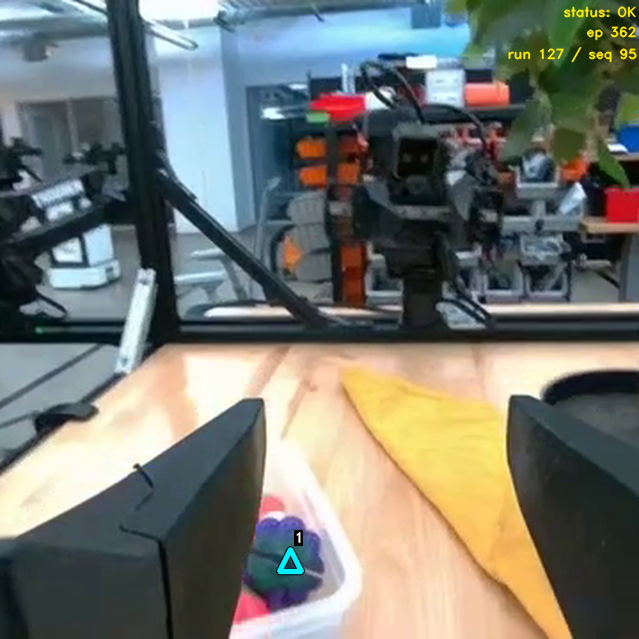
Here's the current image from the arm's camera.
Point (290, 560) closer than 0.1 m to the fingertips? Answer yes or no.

no

